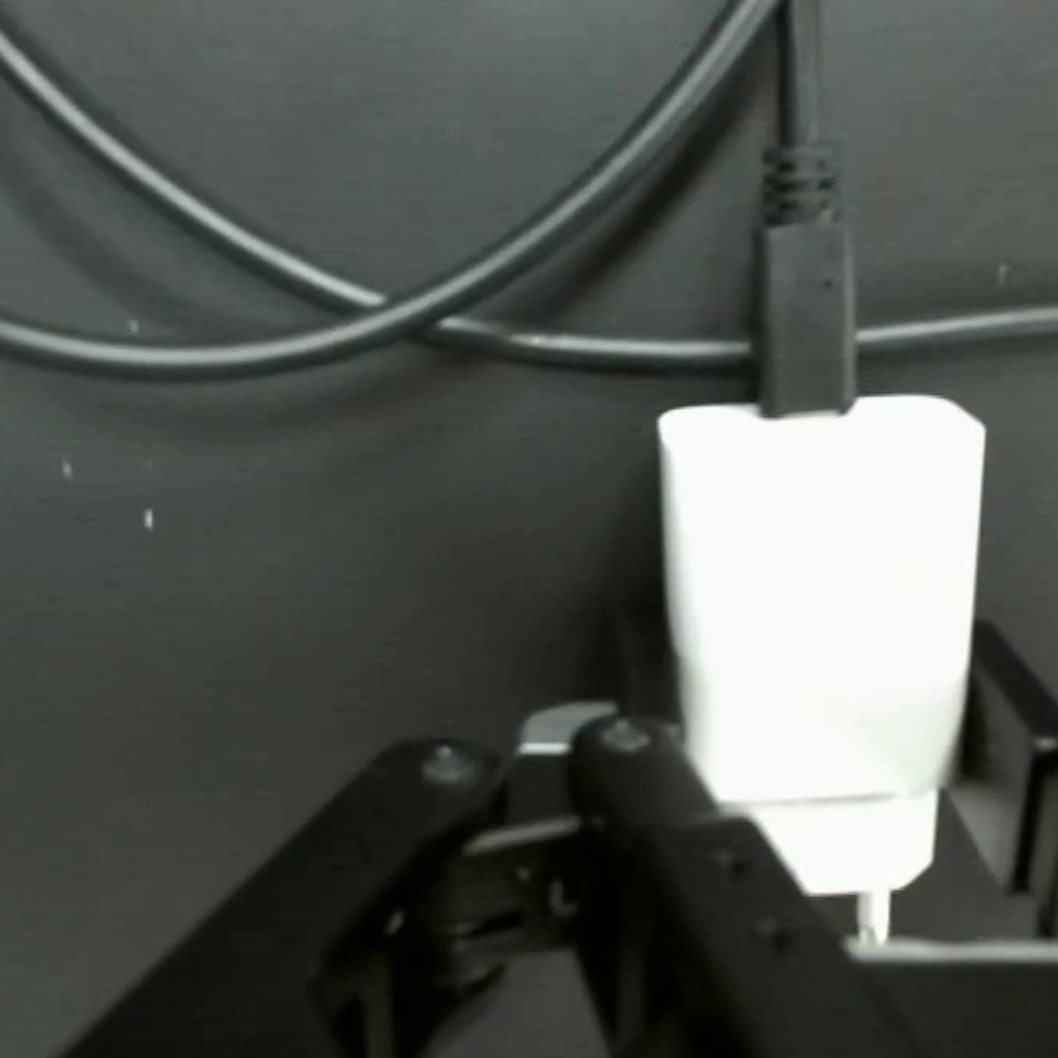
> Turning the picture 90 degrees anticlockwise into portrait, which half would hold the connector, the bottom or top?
Top.
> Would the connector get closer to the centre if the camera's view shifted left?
No.
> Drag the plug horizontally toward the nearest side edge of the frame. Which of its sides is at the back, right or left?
Left.
